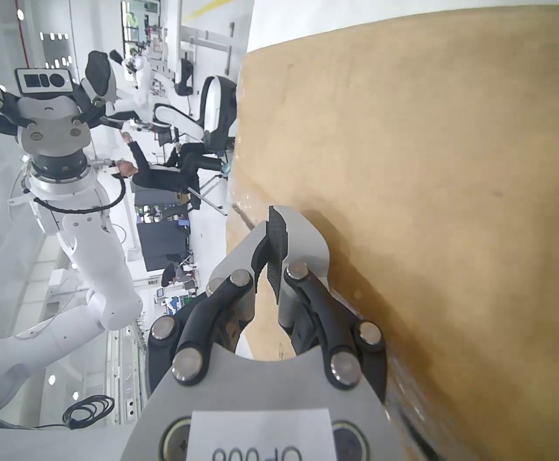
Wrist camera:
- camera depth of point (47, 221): 28.9 centimetres
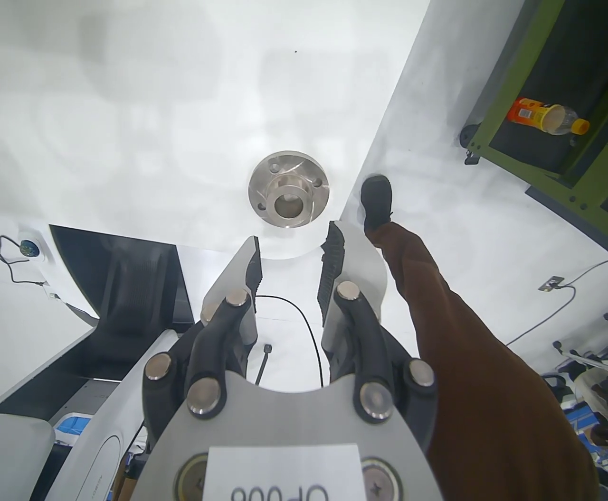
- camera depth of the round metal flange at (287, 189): 14.3 centimetres
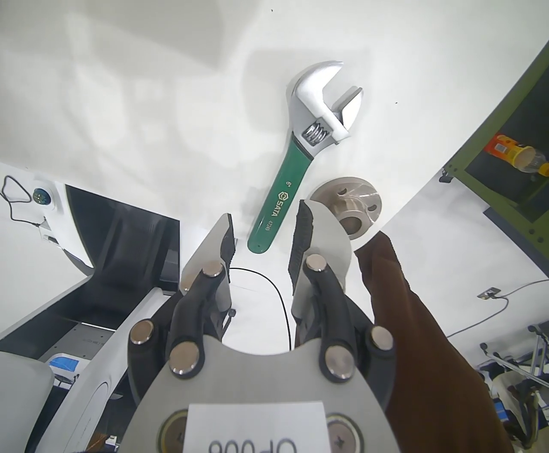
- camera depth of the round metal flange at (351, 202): 15.0 centimetres
